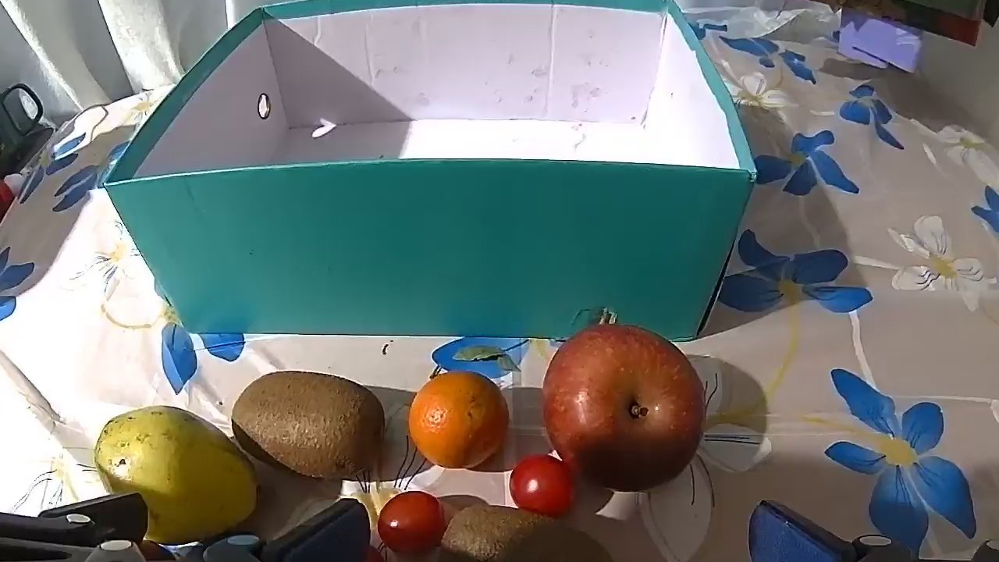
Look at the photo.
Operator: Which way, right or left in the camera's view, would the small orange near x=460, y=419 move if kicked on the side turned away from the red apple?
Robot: right
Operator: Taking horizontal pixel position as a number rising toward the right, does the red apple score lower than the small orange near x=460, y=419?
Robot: no
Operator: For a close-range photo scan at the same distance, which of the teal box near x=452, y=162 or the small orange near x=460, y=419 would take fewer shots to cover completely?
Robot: the small orange
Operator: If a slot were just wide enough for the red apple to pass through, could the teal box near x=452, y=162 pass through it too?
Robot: no
